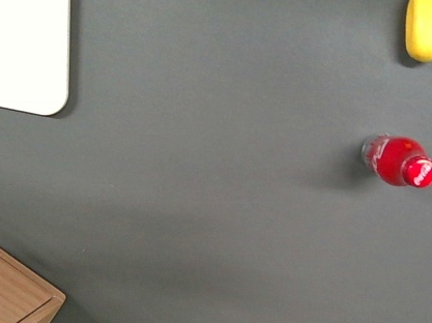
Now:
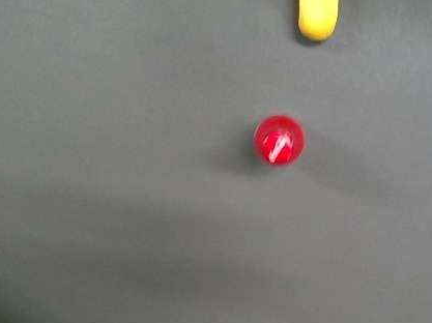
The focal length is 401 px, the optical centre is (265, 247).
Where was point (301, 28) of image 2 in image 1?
[411, 50]
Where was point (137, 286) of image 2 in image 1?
[236, 301]
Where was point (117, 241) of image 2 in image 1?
[219, 259]
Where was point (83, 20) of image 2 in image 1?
[195, 51]
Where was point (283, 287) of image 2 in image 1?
[379, 298]
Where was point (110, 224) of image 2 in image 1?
[212, 242]
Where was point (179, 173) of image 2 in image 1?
[282, 192]
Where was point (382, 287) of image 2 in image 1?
out of view
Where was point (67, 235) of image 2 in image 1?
[171, 254]
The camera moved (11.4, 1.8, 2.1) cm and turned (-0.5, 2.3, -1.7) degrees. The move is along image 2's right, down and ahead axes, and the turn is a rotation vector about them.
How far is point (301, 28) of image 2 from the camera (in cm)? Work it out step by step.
Match in image 1: (411, 50)
Lens distortion: small
With the camera's turn undone = (411, 50) rotated by (0.5, -2.3, 1.7) degrees = (399, 53)
Parallax in x = 399 - 301 = 98 px
Pixels from centre = 399 - 265 = 134 px
Depth = (focal length * move right - pixels from centre * move ahead) / parallax = (401 * 11.4 - 134 * 2.1) / 98 = (4571.4 - 281.4) / 98 = 4290 / 98 = 43.8 cm
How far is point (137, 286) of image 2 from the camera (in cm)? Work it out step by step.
Match in image 1: (236, 301)
Lens distortion: small
With the camera's turn undone = (236, 301) rotated by (0.5, -2.3, 1.7) degrees = (218, 297)
Parallax in x = 218 - 137 = 81 px
Pixels from centre = 218 - 265 = -47 px
Depth = (focal length * move right - pixels from centre * move ahead) / parallax = (401 * 11.4 - (-47) * 2.1) / 81 = (4571.4 - (-98.7)) / 81 = 4670.1 / 81 = 57.7 cm
